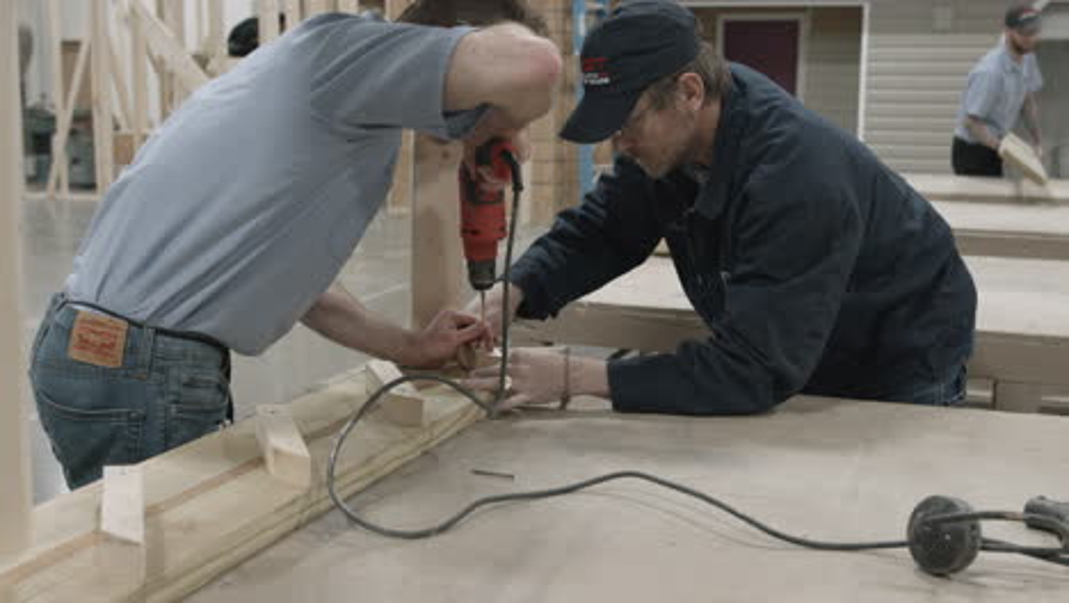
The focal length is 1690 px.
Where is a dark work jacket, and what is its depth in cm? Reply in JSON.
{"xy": [773, 266], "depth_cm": 272.8}
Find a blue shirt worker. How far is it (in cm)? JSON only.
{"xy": [263, 224], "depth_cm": 255.0}
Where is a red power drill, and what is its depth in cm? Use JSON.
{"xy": [485, 213], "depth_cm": 275.7}
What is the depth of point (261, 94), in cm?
255.2
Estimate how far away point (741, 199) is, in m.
2.794
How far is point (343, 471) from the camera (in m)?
2.325
